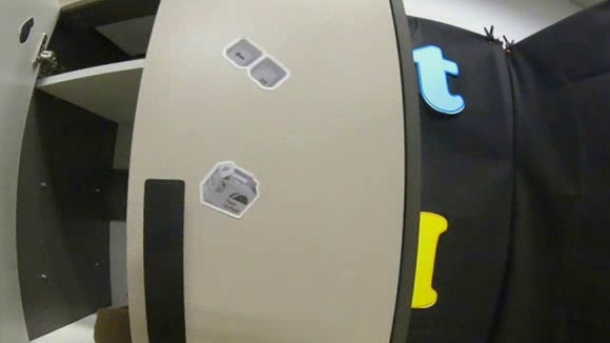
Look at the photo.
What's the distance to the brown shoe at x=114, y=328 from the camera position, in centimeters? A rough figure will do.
36

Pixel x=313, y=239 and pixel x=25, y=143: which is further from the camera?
pixel x=25, y=143

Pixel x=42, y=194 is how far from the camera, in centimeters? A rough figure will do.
41

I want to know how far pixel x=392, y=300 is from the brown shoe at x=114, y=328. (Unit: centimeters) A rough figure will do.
37

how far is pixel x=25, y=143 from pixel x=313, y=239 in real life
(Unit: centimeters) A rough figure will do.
45

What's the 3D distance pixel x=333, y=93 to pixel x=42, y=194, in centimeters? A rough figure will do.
47

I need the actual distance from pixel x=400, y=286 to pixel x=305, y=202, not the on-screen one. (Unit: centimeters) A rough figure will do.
14

